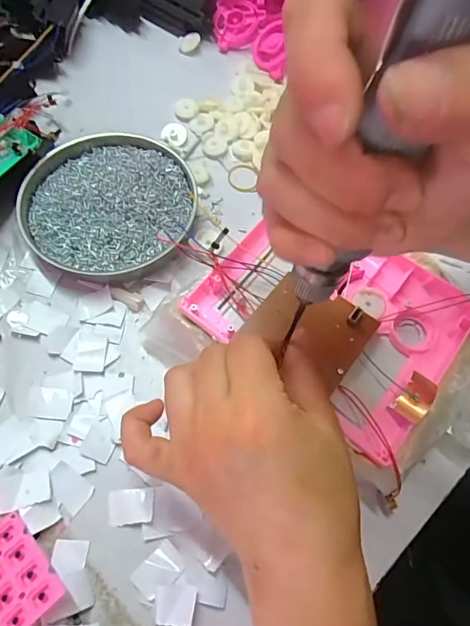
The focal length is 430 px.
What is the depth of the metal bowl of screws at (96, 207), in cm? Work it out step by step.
Edge pixels: (15, 207), (197, 207)
Physical span ≈ 14.8 cm
Span in the image = 197 - 15 = 182 px
Distance from the camera = focal length * physical span / span in the image = 430 * 14.8 / 182 = 35.0 cm
